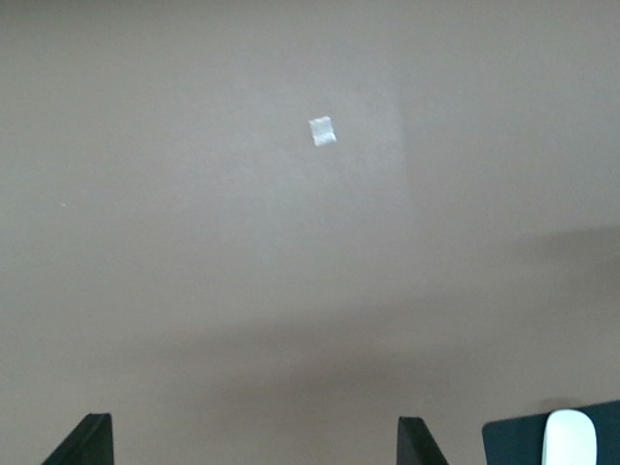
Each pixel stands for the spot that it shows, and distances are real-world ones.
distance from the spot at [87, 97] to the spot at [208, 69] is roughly 14.8 centimetres
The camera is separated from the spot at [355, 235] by 57.3 centimetres.
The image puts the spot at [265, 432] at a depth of 57.8 centimetres.
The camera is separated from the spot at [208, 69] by 56.3 centimetres.
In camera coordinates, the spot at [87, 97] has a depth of 56.1 centimetres.
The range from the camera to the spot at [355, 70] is 56.6 centimetres.
